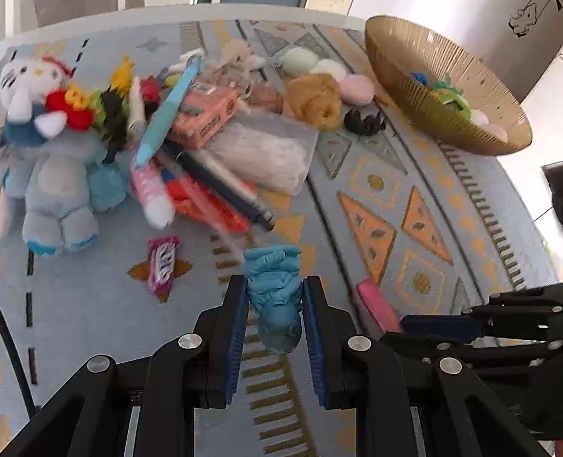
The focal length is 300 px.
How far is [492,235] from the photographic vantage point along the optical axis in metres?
0.265

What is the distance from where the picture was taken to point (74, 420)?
0.156 ft

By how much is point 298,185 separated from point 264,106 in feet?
0.260

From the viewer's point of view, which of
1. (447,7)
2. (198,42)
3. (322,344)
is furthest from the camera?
(447,7)

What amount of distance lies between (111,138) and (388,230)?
21.7 centimetres

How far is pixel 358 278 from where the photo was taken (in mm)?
211

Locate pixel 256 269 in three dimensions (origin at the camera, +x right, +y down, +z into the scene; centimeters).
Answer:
(-1.0, 1.6, 11.7)

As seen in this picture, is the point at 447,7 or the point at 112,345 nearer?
the point at 112,345

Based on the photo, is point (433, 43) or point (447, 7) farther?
point (447, 7)

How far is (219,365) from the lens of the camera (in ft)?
0.237

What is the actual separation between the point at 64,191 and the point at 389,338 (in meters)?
0.217

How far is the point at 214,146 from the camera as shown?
0.210 meters

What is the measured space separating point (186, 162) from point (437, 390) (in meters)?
0.178

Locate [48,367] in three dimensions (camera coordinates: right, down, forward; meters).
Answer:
(-0.144, 0.091, 0.132)

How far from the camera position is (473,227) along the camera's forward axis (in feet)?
0.864

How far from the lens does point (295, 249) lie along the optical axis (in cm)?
12.3

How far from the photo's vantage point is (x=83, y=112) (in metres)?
0.150

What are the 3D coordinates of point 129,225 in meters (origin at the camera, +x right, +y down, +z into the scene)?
(-0.105, -0.001, 0.191)

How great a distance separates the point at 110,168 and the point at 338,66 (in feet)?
0.841

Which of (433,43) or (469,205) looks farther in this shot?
(433,43)

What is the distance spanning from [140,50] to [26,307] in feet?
1.011

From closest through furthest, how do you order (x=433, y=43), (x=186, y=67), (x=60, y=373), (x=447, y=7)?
1. (x=60, y=373)
2. (x=186, y=67)
3. (x=433, y=43)
4. (x=447, y=7)

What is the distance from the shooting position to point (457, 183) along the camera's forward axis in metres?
0.289
